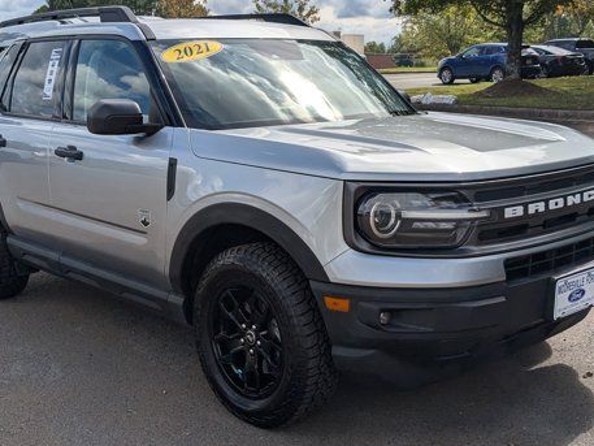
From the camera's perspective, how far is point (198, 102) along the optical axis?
3868 millimetres

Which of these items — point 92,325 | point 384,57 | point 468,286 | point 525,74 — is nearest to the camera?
point 468,286

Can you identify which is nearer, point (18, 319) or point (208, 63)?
point (208, 63)

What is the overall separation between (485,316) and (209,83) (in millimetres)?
1904

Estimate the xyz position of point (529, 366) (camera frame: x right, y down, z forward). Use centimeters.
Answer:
(122, 75, 404)

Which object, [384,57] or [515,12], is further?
[384,57]

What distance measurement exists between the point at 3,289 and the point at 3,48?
168 centimetres

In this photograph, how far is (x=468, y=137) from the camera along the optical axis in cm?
359

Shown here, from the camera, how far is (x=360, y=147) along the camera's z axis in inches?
128

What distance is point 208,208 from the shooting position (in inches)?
138

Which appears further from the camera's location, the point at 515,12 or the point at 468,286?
the point at 515,12

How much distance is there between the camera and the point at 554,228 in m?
3.29

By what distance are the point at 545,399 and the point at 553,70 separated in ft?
88.1

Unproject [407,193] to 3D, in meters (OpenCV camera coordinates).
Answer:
(0.43, -0.12, 2.98)

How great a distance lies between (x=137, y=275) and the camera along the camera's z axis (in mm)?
4070

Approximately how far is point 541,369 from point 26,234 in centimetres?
320

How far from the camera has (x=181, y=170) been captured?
12.0 feet

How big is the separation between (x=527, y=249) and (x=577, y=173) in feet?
1.77

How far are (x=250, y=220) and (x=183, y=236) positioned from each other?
0.47m

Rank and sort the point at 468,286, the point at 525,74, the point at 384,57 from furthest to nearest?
the point at 384,57 → the point at 525,74 → the point at 468,286

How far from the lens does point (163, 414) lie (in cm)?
364

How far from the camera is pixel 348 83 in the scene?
14.9ft

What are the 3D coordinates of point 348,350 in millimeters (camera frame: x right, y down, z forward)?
(205, 501, 3030)
